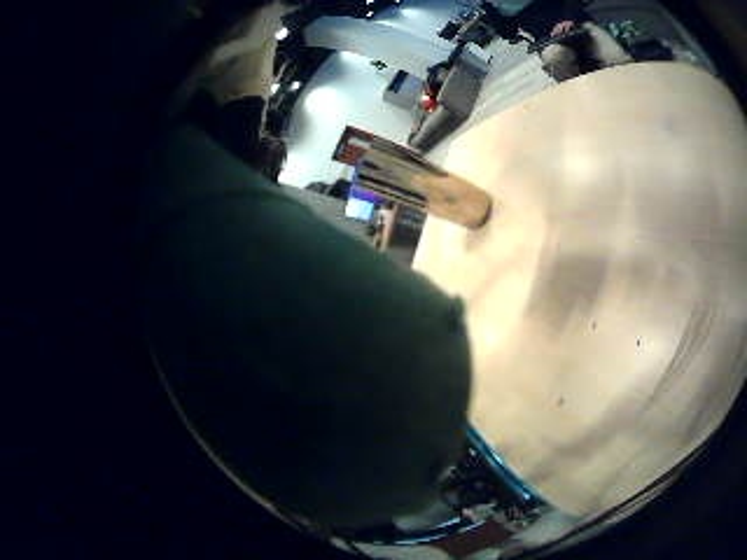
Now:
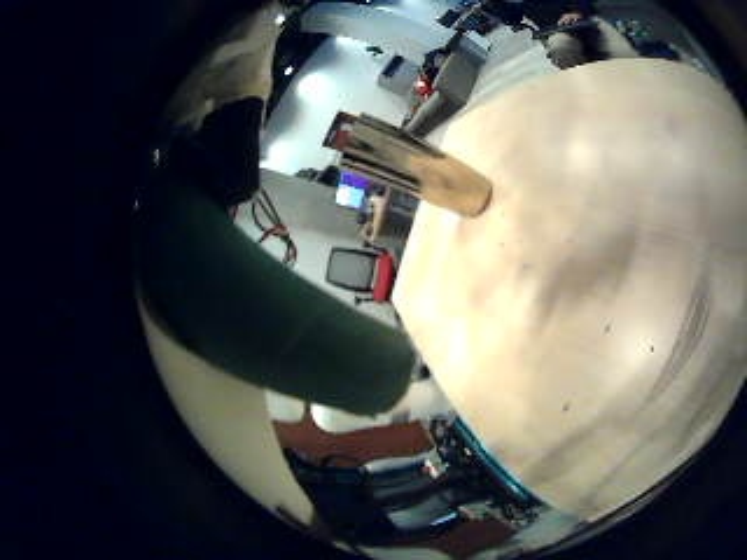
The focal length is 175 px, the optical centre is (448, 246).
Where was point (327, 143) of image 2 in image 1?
[336, 157]
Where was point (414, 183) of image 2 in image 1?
[421, 199]
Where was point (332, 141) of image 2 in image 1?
[341, 155]
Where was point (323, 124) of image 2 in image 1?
[331, 139]
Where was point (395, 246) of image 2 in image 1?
[405, 256]
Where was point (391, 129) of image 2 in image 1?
[397, 151]
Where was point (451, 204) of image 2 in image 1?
[455, 217]
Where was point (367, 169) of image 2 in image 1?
[377, 187]
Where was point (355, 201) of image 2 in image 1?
[365, 214]
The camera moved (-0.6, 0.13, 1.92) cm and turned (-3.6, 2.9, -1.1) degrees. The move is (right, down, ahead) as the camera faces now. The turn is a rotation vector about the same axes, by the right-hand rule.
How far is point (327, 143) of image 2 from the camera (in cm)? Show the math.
In image 1: (336, 157)
Lens distortion: too large to triangulate
Depth by eye ≈ 253.0 cm
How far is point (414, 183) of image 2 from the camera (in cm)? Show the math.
In image 1: (421, 199)
Lens distortion: small
Corrected for the turn = (421, 199) rotated by (3.6, -2.9, 1.1) degrees = (412, 186)
Disparity in y = 186 - 183 = 3 px, too small to triangulate
Depth by eye ≈ 27.9 cm
